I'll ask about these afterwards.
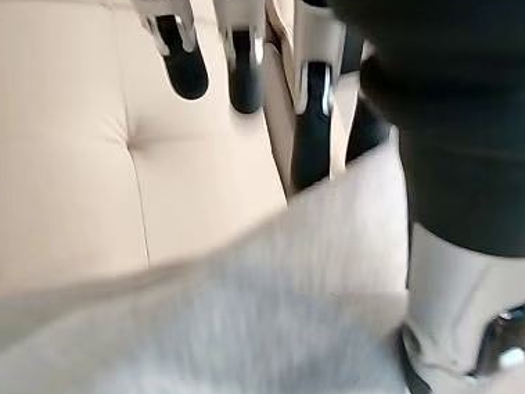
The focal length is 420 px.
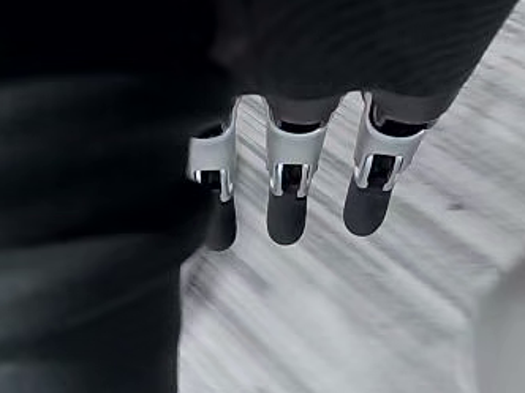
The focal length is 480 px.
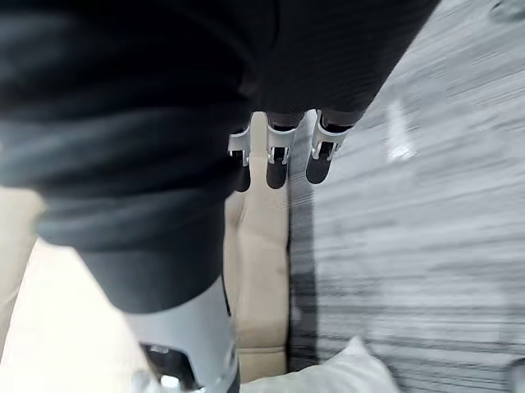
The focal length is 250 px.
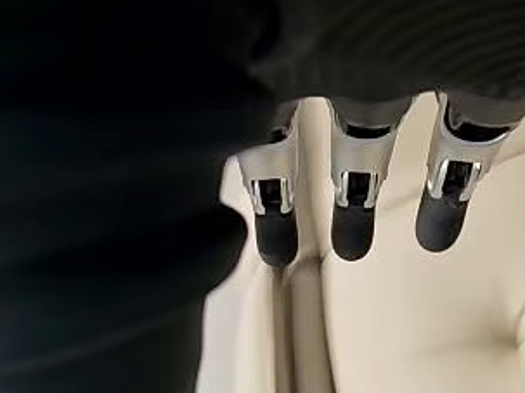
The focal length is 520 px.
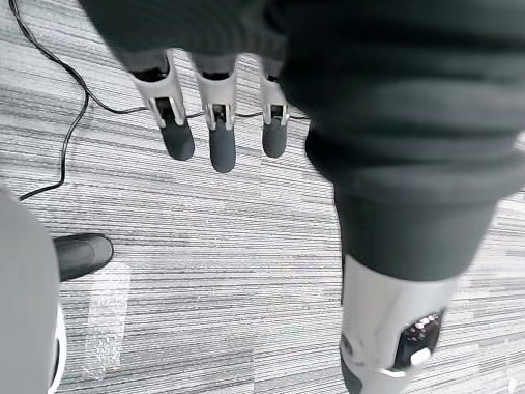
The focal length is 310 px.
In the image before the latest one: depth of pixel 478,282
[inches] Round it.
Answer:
20 inches
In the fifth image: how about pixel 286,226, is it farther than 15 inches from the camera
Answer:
Yes
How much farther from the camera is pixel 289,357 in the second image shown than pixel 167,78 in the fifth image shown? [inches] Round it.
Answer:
21 inches
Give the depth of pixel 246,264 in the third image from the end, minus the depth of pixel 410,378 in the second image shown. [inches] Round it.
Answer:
-4 inches
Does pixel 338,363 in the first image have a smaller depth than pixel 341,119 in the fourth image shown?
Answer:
Yes
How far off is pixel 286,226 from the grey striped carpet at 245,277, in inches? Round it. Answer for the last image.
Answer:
6 inches
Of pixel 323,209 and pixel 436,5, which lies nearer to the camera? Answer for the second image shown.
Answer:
Pixel 436,5
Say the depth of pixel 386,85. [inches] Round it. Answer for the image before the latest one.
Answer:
3 inches
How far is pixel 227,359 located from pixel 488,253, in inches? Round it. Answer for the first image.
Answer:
4 inches
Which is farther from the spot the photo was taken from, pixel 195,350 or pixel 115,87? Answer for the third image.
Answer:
Pixel 195,350
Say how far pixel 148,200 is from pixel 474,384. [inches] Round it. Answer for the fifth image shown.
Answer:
46 inches
